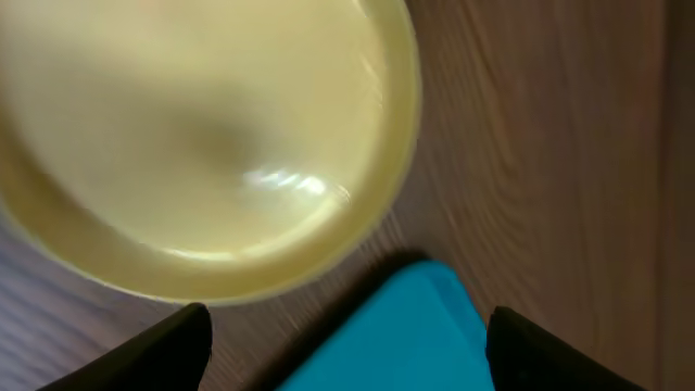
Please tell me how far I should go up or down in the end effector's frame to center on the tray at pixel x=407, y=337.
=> 151 mm down.
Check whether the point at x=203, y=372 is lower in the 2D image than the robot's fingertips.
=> Yes.
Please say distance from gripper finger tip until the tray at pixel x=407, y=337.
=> ~206 mm.
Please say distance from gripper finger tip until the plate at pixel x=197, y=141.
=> ~123 mm.
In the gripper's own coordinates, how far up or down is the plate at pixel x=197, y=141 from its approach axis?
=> 20 mm up.
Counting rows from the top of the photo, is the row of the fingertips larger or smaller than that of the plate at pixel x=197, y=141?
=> Larger.
